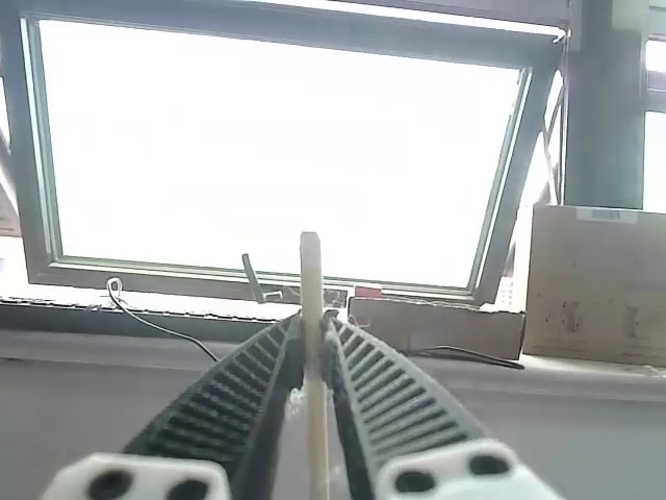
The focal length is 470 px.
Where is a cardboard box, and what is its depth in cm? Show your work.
Position in the image: (598, 286)
Opposite edges: (594, 361), (597, 208)
Size in pixels = √((597 − 594)² + (361 − 208)²) = 153 px
Physical size ≈ 18.2 cm
Depth = focal length × physical size / size in pixels = 470 × 18.2 / 153 = 55.9 cm
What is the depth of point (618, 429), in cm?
50.9
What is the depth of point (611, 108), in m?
0.696
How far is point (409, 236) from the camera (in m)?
0.857
